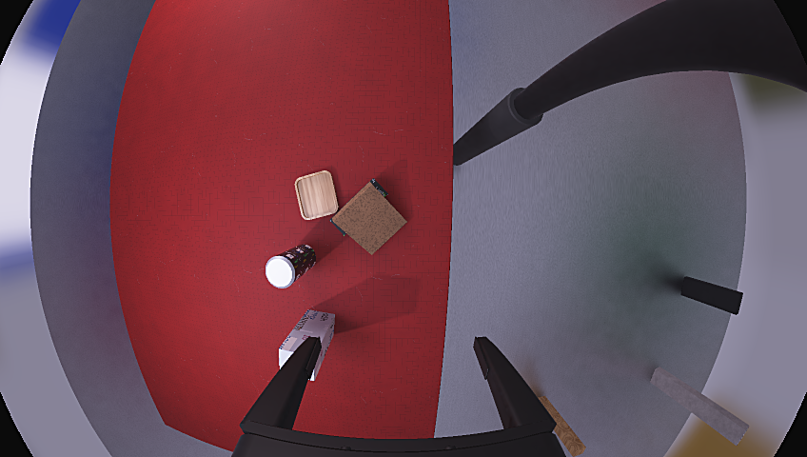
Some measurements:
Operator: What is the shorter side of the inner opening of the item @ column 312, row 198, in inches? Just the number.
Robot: 2.7
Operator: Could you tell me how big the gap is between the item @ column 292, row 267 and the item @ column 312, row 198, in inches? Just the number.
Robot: 2.0
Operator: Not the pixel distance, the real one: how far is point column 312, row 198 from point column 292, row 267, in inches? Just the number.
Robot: 6.6
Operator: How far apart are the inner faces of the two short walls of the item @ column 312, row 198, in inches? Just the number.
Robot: 3.1
